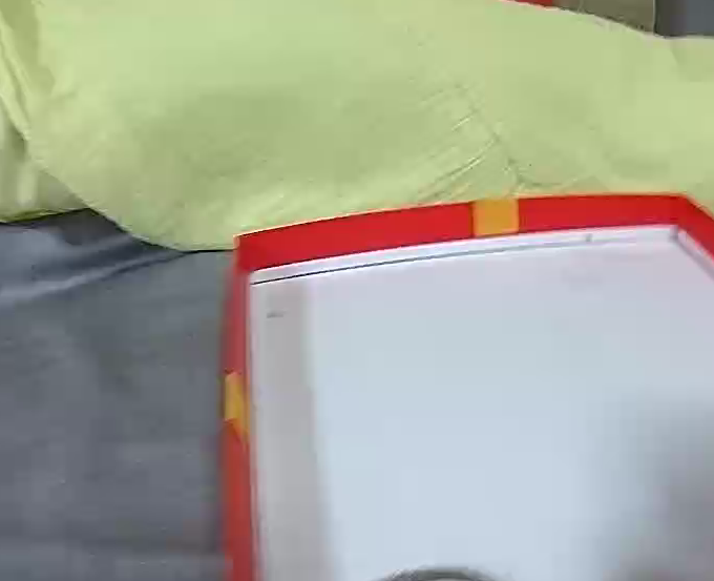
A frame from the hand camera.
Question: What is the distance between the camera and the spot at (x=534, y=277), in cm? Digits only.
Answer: 33.1

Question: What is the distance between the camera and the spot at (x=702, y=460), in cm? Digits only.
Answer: 21.7

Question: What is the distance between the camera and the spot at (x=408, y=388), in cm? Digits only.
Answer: 26.6

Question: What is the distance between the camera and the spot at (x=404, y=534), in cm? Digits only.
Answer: 20.3

